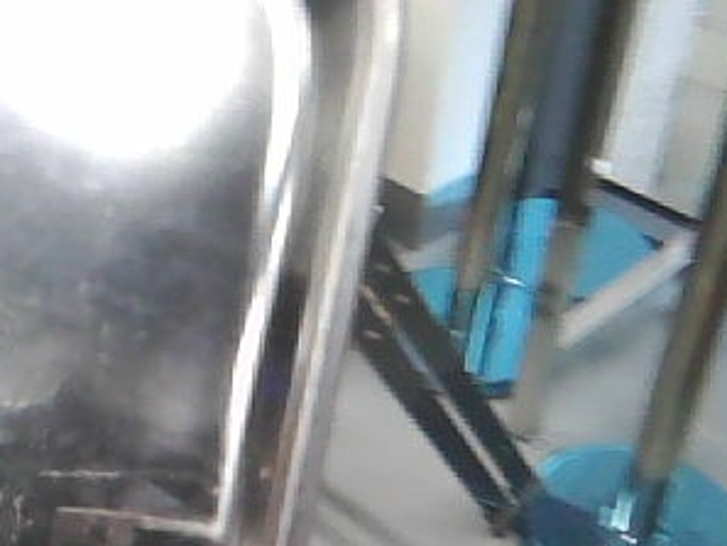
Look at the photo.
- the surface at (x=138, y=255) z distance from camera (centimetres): 14.9
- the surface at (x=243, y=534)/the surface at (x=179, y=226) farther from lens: surface at (x=179, y=226)
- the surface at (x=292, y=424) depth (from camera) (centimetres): 13.5
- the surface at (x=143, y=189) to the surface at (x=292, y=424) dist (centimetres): 3.7
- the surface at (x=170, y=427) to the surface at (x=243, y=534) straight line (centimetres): 2.3
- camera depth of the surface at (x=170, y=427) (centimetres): 14.6
